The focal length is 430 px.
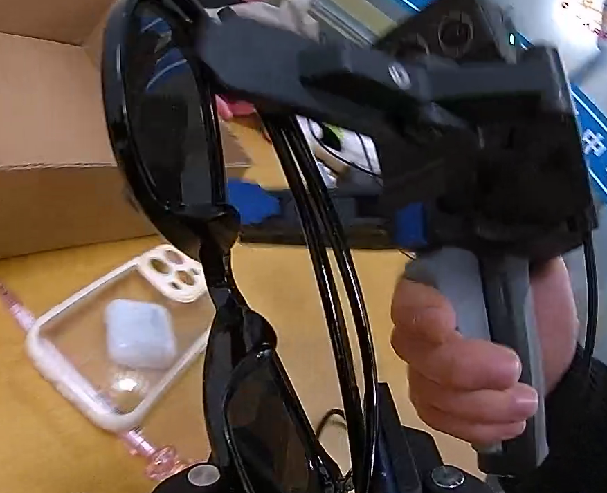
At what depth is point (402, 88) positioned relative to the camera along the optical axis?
0.282 feet

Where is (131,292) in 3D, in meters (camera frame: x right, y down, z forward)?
(-0.117, 0.030, 0.271)

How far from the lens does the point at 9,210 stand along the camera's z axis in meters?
0.186

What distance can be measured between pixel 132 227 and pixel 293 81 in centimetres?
24.6

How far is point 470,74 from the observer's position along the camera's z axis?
0.284 ft

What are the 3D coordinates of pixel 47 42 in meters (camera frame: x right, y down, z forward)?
(-0.317, -0.259, 0.414)

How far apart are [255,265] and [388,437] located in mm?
310

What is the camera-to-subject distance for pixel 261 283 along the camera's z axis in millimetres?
378

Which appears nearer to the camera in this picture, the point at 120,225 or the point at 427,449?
the point at 427,449

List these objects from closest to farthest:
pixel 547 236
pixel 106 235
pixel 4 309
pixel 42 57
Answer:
pixel 547 236
pixel 4 309
pixel 106 235
pixel 42 57

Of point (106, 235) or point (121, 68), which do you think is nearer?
point (121, 68)

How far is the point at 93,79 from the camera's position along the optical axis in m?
0.425

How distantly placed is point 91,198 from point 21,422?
0.437 ft

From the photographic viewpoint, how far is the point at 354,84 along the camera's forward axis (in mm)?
84

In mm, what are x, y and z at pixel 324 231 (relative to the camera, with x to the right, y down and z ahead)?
(5, -4, 106)

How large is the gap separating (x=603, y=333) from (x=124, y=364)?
3.163 ft

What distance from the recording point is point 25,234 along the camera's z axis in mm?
212

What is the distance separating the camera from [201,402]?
0.245 meters

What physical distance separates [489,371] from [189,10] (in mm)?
144

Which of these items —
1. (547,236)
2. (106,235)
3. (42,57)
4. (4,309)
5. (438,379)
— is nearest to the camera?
(547,236)

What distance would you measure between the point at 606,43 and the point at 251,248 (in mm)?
777

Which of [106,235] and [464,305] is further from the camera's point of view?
[106,235]

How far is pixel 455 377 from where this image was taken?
0.476 ft
